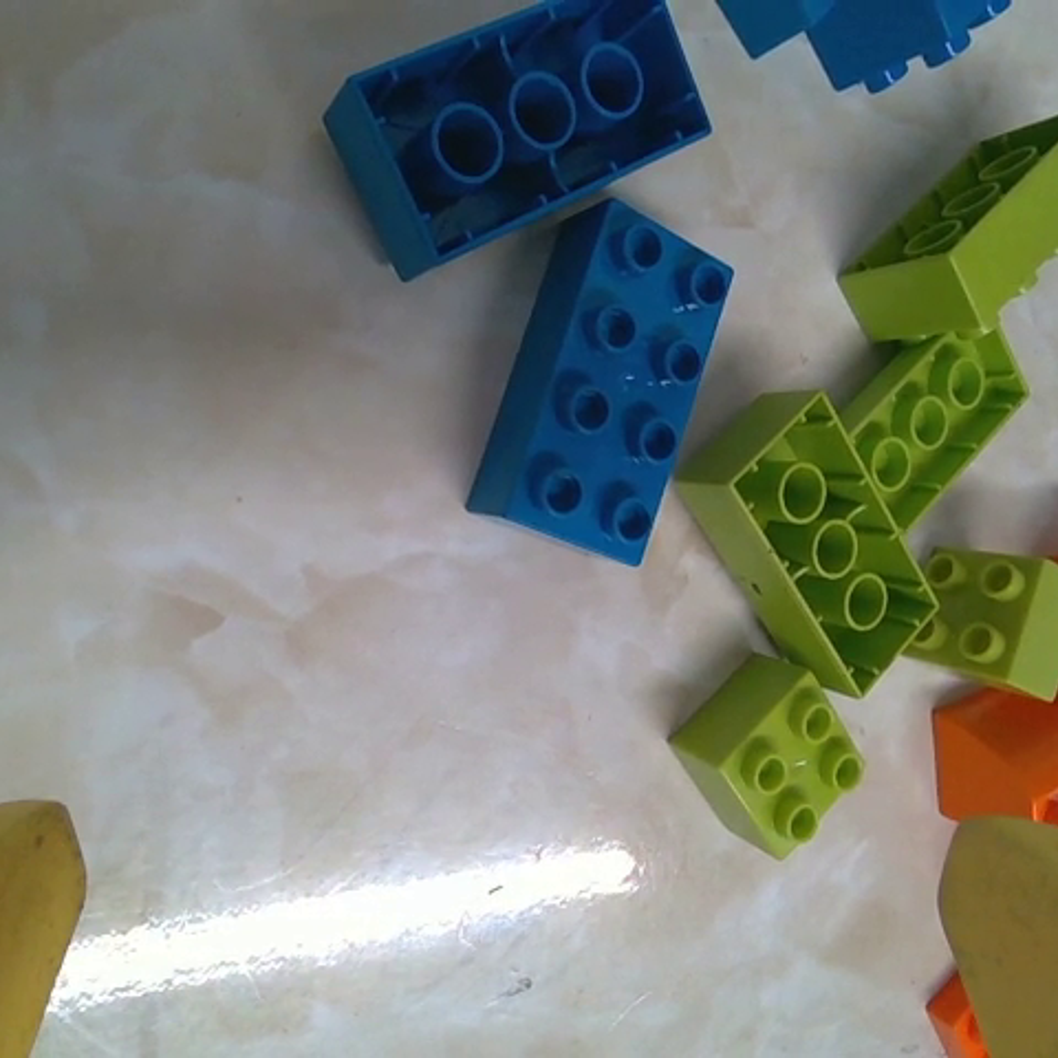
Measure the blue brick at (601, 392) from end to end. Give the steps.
True size ≈ 6.1 cm
Endpoints: (553, 536), (658, 225)
Apparent size = √((658 - 553)² + (536 - 225)²) = 328 px
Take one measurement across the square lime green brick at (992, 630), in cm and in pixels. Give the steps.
True size ≈ 3.1 cm
Endpoints: (979, 678), (1014, 555)
Apparent size = √((1014 - 979)² + (678 - 555)²) = 128 px
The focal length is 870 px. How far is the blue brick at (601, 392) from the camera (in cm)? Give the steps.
Depth = focal length · true size / apparent size = 870 · 6.1 / 328 = 16.2 cm
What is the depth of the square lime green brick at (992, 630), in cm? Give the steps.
Depth = focal length · true size / apparent size = 870 · 3.1 / 128 = 21.1 cm
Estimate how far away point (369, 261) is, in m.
0.16
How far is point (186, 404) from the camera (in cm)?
15.1
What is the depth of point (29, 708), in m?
0.14
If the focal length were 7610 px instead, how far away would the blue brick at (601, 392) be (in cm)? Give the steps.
Depth = focal length · true size / apparent size = 7610 · 6.1 / 328 = 141.5 cm
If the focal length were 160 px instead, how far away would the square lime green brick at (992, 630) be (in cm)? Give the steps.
Depth = focal length · true size / apparent size = 160 · 3.1 / 128 = 3.9 cm
